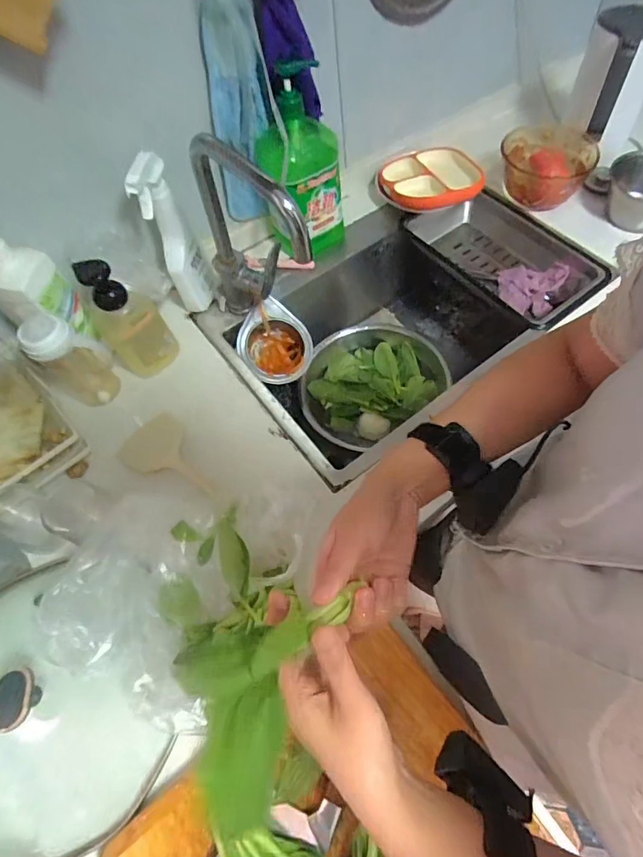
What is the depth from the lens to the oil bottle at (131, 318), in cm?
68.6
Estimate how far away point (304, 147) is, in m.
0.730
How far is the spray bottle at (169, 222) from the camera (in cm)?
71.0
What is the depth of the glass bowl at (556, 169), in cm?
88.7
